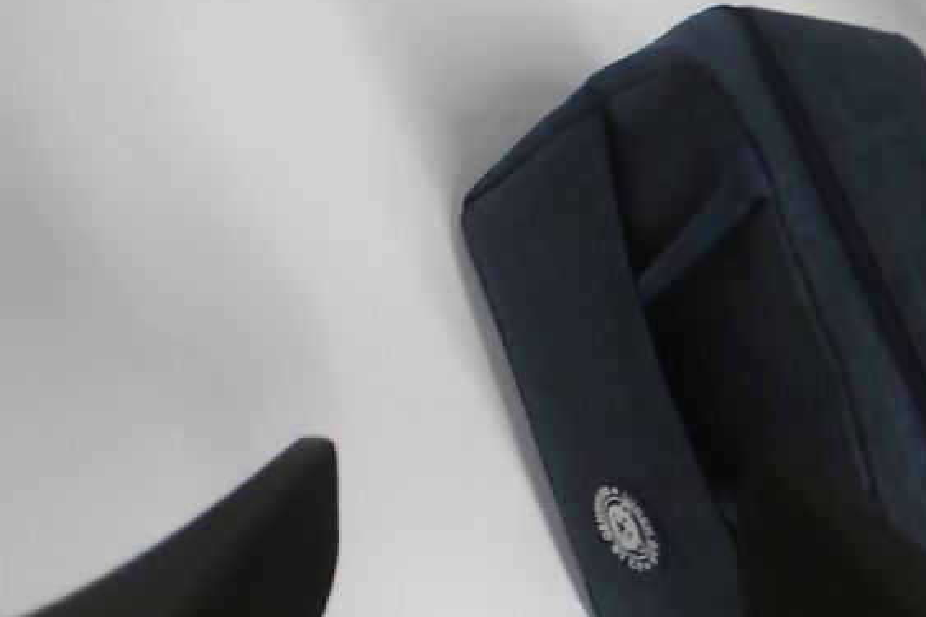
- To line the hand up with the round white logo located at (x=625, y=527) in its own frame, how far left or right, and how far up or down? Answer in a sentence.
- It's 3.6 cm to the right and 14.1 cm down in the gripper's frame.
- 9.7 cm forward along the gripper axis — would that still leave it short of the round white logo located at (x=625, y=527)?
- Yes.
